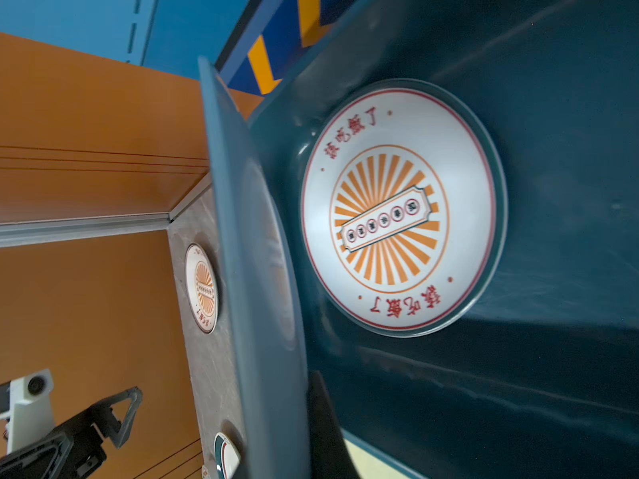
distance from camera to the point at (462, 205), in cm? 17
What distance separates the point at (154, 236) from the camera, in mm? 756
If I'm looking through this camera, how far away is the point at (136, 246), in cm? 72
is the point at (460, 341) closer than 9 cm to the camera Nope.
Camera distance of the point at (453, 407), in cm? 20
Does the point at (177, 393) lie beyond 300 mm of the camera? Yep.
